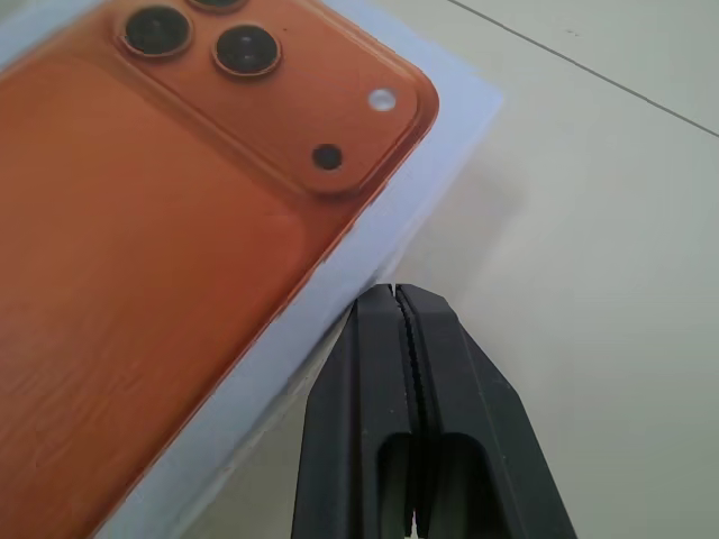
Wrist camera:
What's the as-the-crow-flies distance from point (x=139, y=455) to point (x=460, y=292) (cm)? That's roughly 9.4cm.
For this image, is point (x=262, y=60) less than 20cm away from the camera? Yes
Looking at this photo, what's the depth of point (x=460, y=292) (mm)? That's 134mm.
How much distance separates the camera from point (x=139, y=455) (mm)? Close to 74mm.
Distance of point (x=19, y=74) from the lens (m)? 0.094m from the camera.
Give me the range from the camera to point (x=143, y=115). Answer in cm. I'd say 9.5cm.
